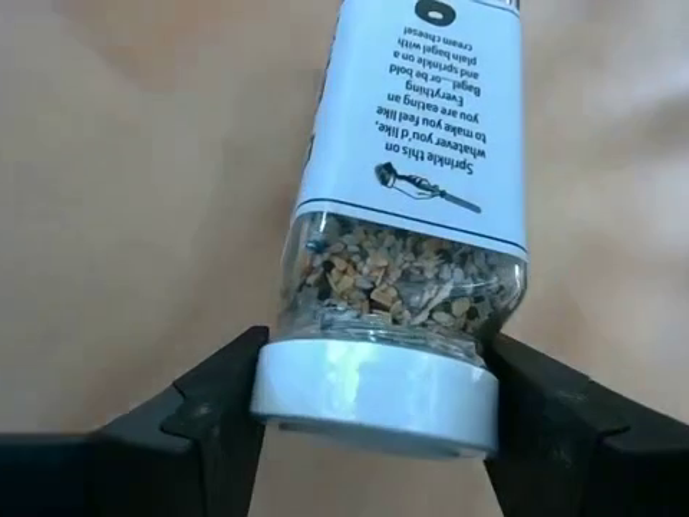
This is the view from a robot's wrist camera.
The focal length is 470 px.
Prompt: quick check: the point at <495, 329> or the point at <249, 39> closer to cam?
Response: The point at <495, 329>.

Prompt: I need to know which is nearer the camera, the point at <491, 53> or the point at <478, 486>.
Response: The point at <491, 53>.

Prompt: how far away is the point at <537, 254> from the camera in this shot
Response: 7.5 inches.

